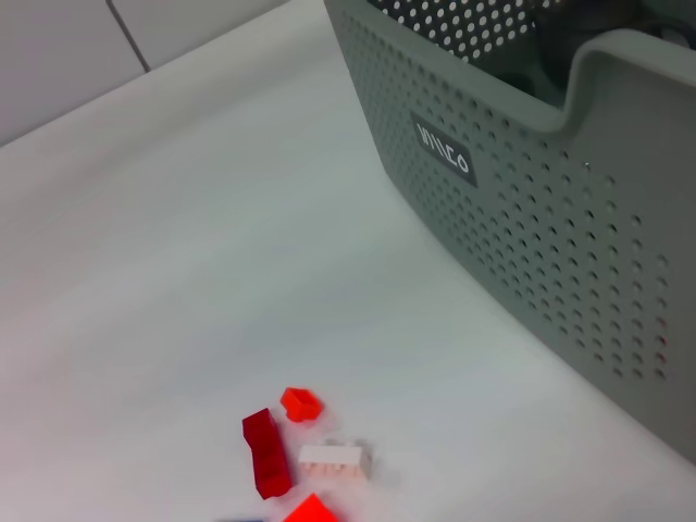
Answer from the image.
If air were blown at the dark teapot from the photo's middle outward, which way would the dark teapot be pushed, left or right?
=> right
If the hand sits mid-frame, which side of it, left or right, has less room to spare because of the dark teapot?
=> right
